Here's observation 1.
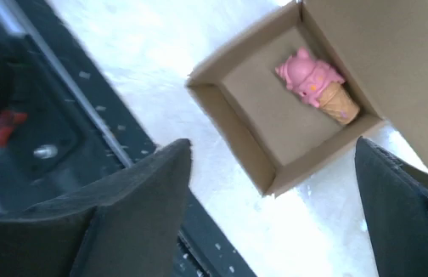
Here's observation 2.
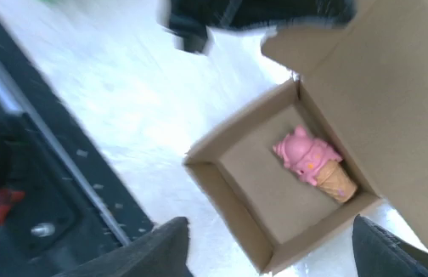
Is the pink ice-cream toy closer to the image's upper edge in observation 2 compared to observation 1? no
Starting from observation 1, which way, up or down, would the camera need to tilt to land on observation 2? up
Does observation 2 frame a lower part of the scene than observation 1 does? no
